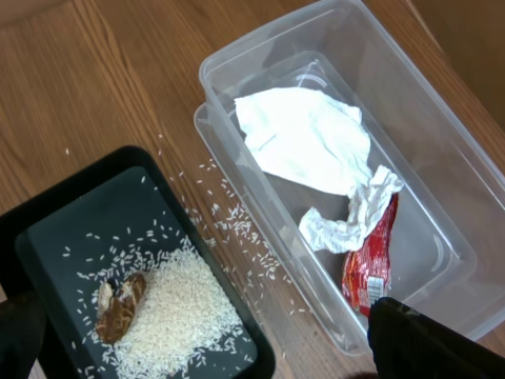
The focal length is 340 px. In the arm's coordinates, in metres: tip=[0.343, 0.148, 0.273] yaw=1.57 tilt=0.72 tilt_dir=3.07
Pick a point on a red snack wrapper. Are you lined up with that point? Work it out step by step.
Red snack wrapper: pixel (367, 282)
Going straight down, the gripper lands at: (190, 289)
Error right in the picture ~ 0.186 m
Error up in the picture ~ 0.009 m
Picture right, in the arm's axes = (cos(yaw), sin(yaw)) = (cos(1.57), sin(1.57)) = (0.001, 1.000)
Picture up, in the arm's axes = (-sin(yaw), cos(yaw)) = (-1.000, 0.001)
Move = error right * picture right + error up * picture up = 0.186 * (0.001, 1.000) + 0.009 * (-1.000, 0.001) = (-0.009, 0.186) m
Goal = tip + move = (0.343, 0.148) + (-0.009, 0.186) = (0.334, 0.334) m
Length of the move = sqrt((-0.009)**2 + 0.186**2) = 0.186 m
Lined up (within 0.02 m)? 0.186 >= 0.02, so no
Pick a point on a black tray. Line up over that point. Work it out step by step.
Black tray: pixel (100, 203)
Going straight down, the gripper lands at: (190, 289)
Error right in the picture ~ -0.103 m
Error up in the picture ~ 0.092 m
Picture right, in the arm's axes = (cos(yaw), sin(yaw)) = (cos(1.57), sin(1.57)) = (0.001, 1.000)
Picture up, in the arm's axes = (-sin(yaw), cos(yaw)) = (-1.000, 0.001)
Move = error right * picture right + error up * picture up = -0.103 * (0.001, 1.000) + 0.092 * (-1.000, 0.001) = (-0.092, -0.103) m
Goal = tip + move = (0.343, 0.148) + (-0.092, -0.103) = (0.251, 0.045) m
Length of the move = sqrt((-0.092)**2 + (-0.103)**2) = 0.138 m
Lined up before moving (within 0.02 m)? 0.138 >= 0.02, so no
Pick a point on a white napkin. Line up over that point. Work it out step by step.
White napkin: pixel (308, 140)
Going straight down, the gripper lands at: (190, 289)
Error right in the picture ~ 0.131 m
Error up in the picture ~ 0.165 m
Picture right, in the arm's axes = (cos(yaw), sin(yaw)) = (cos(1.57), sin(1.57)) = (0.001, 1.000)
Picture up, in the arm's axes = (-sin(yaw), cos(yaw)) = (-1.000, 0.001)
Move = error right * picture right + error up * picture up = 0.131 * (0.001, 1.000) + 0.165 * (-1.000, 0.001) = (-0.165, 0.131) m
Goal = tip + move = (0.343, 0.148) + (-0.165, 0.131) = (0.178, 0.279) m
Length of the move = sqrt((-0.165)**2 + 0.131**2) = 0.211 m
Lined up before moving (within 0.02 m)? 0.211 >= 0.02, so no
